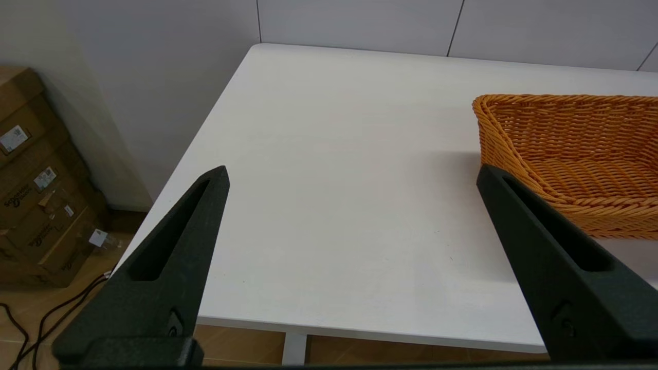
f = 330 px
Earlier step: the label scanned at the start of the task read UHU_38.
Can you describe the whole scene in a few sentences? A white table stands against pale grey panels, with an orange-brown woven basket on its right side. Two dark gripper fingers reach in from the bottom of the view. On the left, brown cardboard boxes are stacked on the floor near some black cables.
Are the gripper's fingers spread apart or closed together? The gripper's fingers are spread apart.
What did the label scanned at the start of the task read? The label read UHU_38.
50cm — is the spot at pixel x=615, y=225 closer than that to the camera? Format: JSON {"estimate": true}
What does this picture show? It shows a gripper's view of a mostly bare white table with a woven basket on it and cardboard boxes off to the side.
